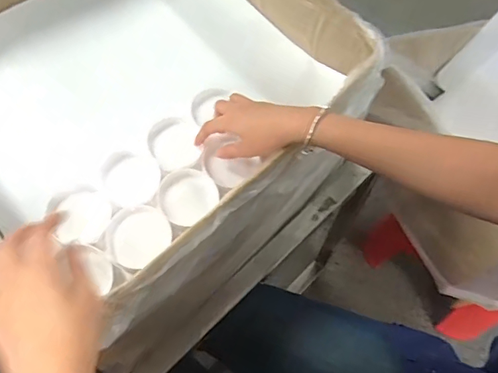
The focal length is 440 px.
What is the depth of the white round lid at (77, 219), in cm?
54.8
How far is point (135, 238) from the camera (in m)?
0.522
